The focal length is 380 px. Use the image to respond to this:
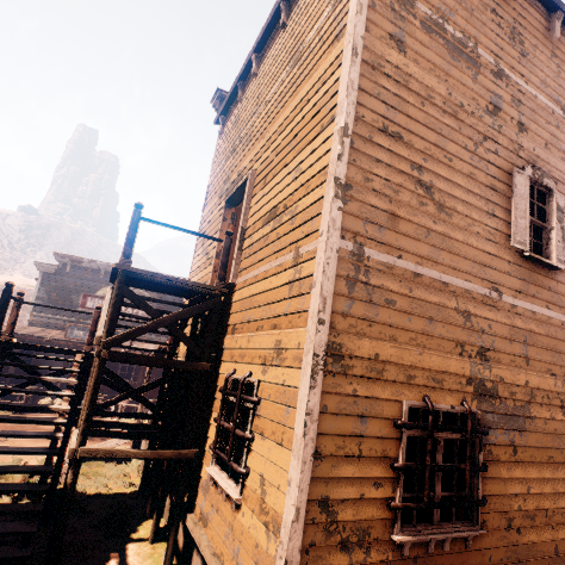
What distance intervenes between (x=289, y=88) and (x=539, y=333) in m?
5.93

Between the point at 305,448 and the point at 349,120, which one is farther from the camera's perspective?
the point at 349,120

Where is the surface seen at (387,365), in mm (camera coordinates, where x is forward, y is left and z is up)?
(4439, -1265, -991)

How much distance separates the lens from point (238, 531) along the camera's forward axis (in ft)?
15.2

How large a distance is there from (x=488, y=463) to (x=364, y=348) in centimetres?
256

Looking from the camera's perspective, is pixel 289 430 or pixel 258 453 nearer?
pixel 289 430

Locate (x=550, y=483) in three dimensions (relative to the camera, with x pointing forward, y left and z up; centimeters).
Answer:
(541, -403, -303)

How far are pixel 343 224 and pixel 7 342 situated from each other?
283 inches

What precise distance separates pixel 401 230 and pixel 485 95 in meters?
3.21

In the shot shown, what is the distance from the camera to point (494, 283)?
18.1ft

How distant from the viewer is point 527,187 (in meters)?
6.13

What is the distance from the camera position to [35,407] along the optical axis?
6820 millimetres

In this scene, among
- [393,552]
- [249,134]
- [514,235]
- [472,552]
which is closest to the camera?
[393,552]

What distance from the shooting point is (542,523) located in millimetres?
5188

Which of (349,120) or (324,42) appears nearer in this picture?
(349,120)

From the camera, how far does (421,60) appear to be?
5539mm

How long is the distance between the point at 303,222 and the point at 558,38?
711 cm

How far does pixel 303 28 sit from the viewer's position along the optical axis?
7053 mm

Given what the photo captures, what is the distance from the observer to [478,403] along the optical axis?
4991mm

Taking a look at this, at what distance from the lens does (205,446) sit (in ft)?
21.5

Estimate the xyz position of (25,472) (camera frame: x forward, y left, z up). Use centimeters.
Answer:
(585, 381, -285)

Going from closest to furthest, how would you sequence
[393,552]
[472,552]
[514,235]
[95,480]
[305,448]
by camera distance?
1. [305,448]
2. [393,552]
3. [472,552]
4. [514,235]
5. [95,480]

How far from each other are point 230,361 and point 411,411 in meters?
10.2
